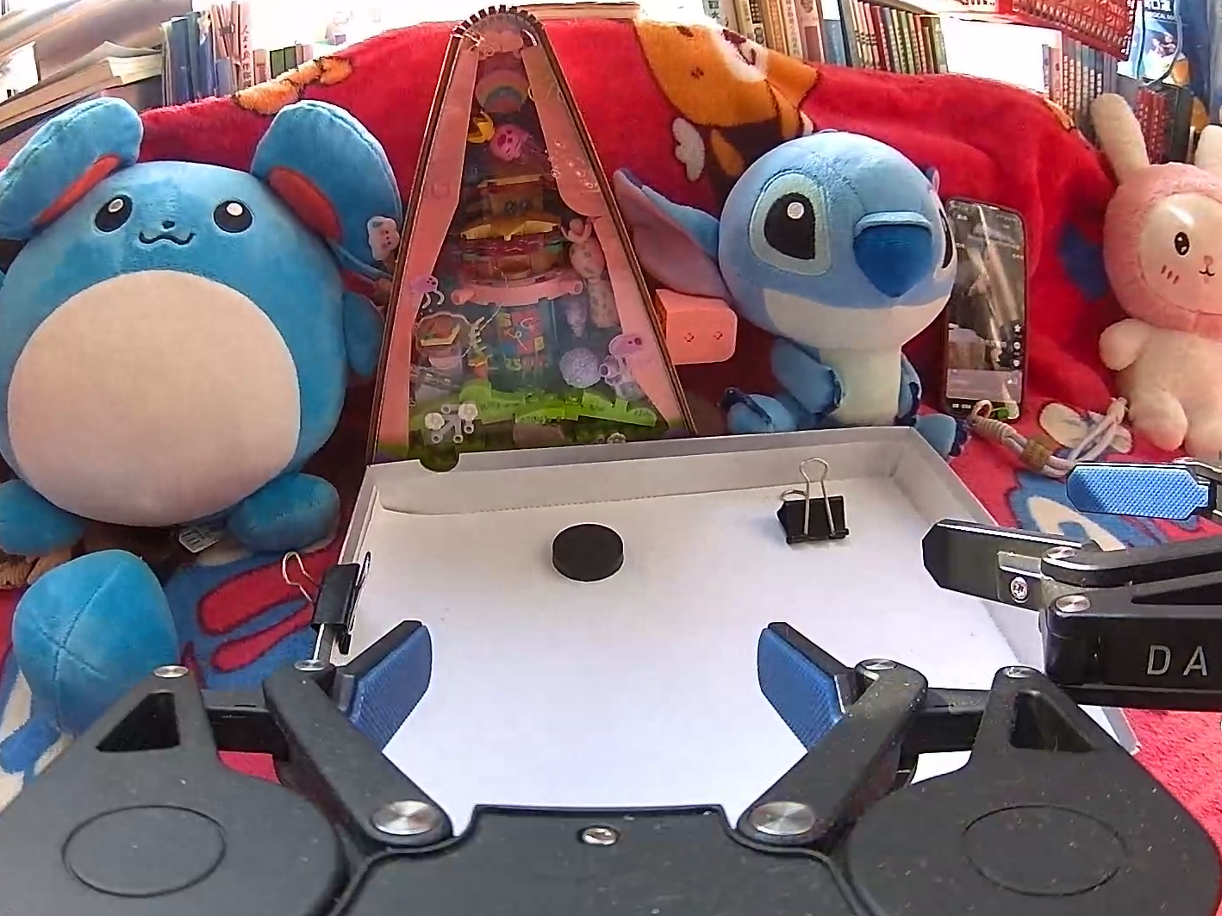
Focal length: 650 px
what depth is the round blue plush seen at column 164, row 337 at Roughly 21.8 cm.
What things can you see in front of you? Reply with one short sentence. I can see several plush toys, a white tray, a black disc, binder clips, a phone, a triangular decorated case, books and a red blanket.
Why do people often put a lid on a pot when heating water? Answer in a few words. To make it boil faster
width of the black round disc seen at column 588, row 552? Roughly 3.4 cm.
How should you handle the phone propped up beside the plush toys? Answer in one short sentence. Grip it gently by its side edges and avoid pressing on the screen.
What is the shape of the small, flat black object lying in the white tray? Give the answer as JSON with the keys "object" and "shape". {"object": "flat black object", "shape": "round disc"}
